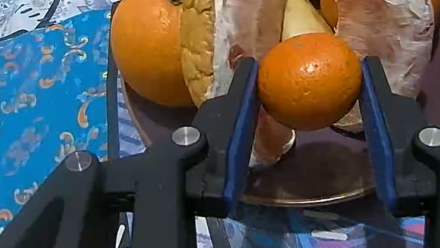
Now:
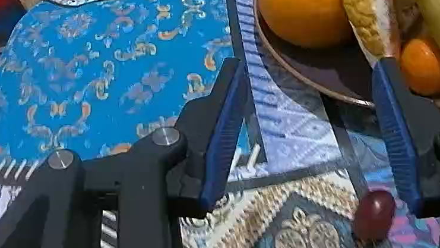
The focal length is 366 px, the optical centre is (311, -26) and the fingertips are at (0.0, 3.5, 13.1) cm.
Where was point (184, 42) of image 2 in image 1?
[61, 92]
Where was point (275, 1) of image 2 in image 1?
[123, 50]
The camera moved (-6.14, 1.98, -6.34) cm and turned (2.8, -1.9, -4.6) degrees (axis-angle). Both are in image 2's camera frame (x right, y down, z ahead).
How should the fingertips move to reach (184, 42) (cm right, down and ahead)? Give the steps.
In image 1: (61, 92)
Lens distortion: too large to triangulate
Depth ≈ 23.6 cm
Right of the camera ≈ -8.7 cm
Down from the camera ≈ 4.6 cm
Offset = (right, down, depth) - fingertips = (-8.7, 4.6, 23.6) - (0.0, 3.5, 13.1) = (-8.7, 1.1, 10.5) cm
Between the fingers? no
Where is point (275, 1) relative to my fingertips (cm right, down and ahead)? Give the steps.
In image 1: (123, 50)
Lens distortion: too large to triangulate
Depth ≈ 20.6 cm
Right of the camera = (x - centre x) × depth / focal length = (275 - 311) × 20.6 / 366 = -2.0 cm
Down from the camera = (y - centre y) × depth / focal length = (1 - (-26)) × 20.6 / 366 = 1.5 cm
Offset = (right, down, depth) - fingertips = (-2.0, 1.5, 20.6) - (0.0, 3.5, 13.1) = (-2.0, -2.0, 7.5) cm
Between the fingers? no
